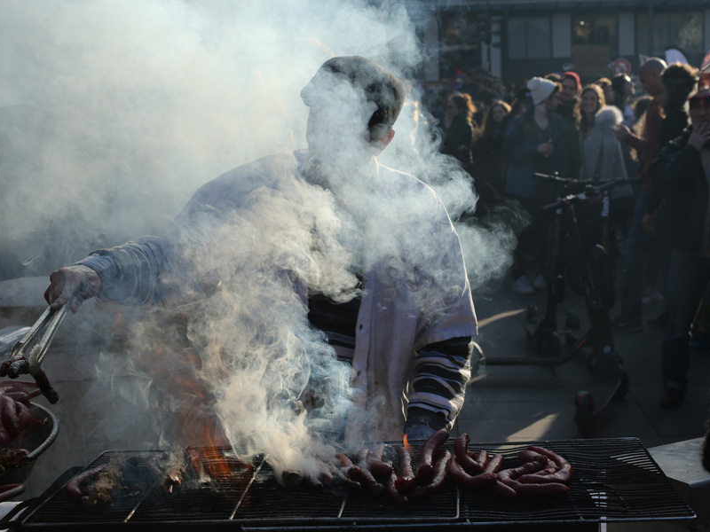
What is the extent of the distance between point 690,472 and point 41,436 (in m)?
2.70

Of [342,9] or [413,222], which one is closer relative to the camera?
[413,222]

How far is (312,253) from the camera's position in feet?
9.12

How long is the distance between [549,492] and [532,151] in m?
6.68

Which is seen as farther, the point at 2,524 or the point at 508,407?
the point at 508,407

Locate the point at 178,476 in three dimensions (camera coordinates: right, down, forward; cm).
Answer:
(-61, 73, 227)

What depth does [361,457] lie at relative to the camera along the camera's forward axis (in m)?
2.36

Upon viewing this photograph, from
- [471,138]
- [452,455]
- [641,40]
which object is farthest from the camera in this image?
[641,40]

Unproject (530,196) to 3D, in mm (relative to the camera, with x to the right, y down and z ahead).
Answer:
(2192, -872, 8352)

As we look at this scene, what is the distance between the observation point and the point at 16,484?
207cm

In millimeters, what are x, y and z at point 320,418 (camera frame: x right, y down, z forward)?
(-141, 628, 2732)

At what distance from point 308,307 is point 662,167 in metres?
4.07

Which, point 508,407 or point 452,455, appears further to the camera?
point 508,407

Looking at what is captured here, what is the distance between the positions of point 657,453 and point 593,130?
5928mm

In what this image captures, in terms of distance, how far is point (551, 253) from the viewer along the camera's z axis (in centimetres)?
700

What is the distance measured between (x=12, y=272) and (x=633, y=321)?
6710mm

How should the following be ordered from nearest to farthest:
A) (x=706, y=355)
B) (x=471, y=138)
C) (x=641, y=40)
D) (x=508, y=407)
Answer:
(x=508, y=407) → (x=706, y=355) → (x=471, y=138) → (x=641, y=40)

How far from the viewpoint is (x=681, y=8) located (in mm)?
30587

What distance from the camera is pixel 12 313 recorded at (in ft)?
13.7

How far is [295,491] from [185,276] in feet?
3.42

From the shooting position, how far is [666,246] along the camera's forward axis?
6.90 meters

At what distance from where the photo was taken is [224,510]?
6.90 ft

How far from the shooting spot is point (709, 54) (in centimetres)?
657
